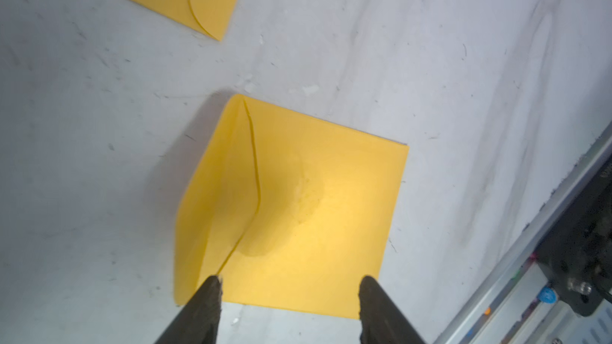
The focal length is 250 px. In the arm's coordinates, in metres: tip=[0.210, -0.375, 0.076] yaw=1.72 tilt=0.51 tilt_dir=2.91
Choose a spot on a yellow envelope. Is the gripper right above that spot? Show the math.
Yellow envelope: pixel (309, 217)
Spot straight below the gripper: (274, 237)
Gap right in the picture ≈ 0.022 m
Gap up in the picture ≈ 0.011 m
Picture right, in the arm's axes = (cos(yaw), sin(yaw)) = (cos(1.72), sin(1.72)) = (-0.149, 0.989)
Picture up, in the arm's axes = (-sin(yaw), cos(yaw)) = (-0.989, -0.149)
Move = gap right × picture right + gap up × picture up = 0.022 × (-0.149, 0.989) + 0.011 × (-0.989, -0.149) = (-0.014, 0.020) m
New position = tip + move = (0.210, -0.375) + (-0.014, 0.020) = (0.196, -0.355) m
Distance to move = √((-0.014)² + 0.020²) = 0.024 m
Lined up (within 0.02 m)? 0.024 ≥ 0.02, so no
